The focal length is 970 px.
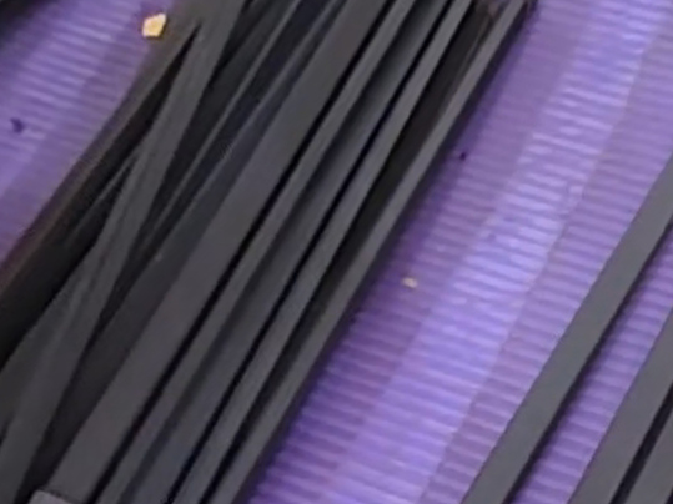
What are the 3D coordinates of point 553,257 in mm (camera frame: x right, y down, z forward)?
(129, 3, 563)

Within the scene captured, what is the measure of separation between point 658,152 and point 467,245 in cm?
13.1

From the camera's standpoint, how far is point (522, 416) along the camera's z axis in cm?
49.4

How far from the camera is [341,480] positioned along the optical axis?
0.52m

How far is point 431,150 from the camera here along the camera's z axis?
611mm

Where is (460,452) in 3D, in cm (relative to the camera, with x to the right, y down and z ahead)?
(6.7, 10.6, 50.9)

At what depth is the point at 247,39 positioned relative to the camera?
0.63m

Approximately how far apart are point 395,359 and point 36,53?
367 mm

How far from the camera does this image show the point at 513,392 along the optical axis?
52.2 cm

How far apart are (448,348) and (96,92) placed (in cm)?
32.6

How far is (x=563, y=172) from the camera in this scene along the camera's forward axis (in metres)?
0.60

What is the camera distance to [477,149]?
0.62 meters

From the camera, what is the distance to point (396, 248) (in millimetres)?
598

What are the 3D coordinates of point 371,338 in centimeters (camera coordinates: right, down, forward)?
(2.3, 5.0, 56.3)

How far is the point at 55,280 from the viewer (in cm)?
56.3
